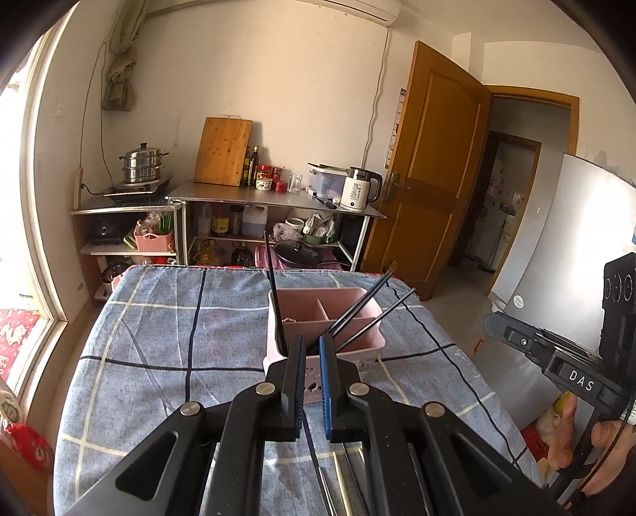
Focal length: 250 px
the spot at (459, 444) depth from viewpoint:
5 centimetres
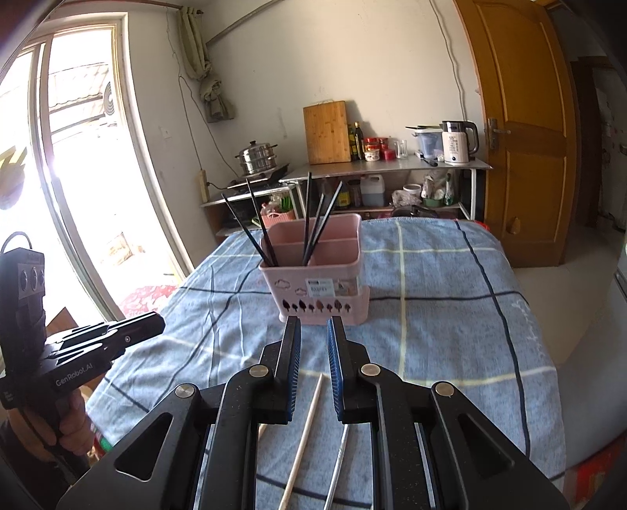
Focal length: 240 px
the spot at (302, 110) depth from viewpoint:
147 centimetres
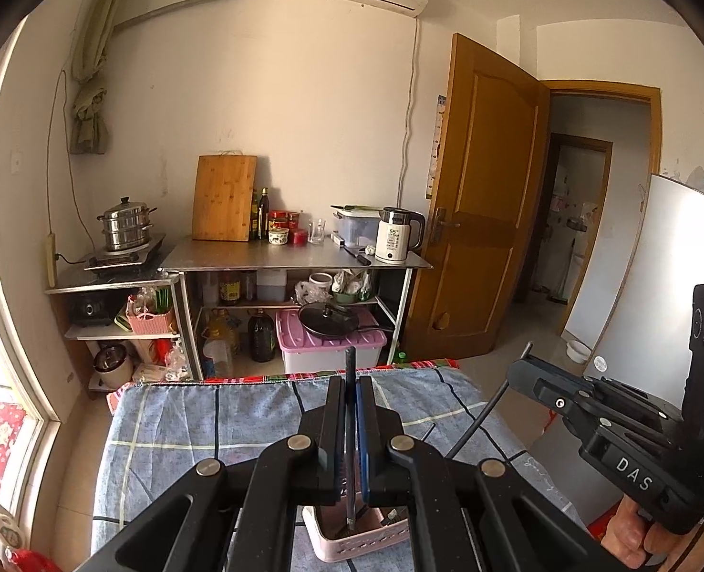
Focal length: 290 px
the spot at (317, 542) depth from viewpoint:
26 centimetres
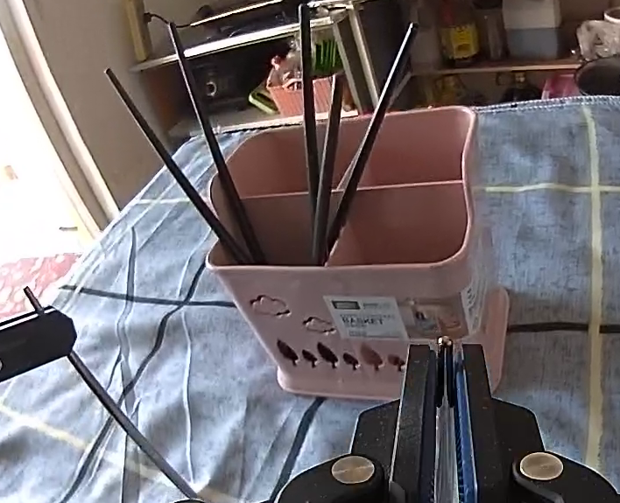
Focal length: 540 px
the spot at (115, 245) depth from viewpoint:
59 centimetres
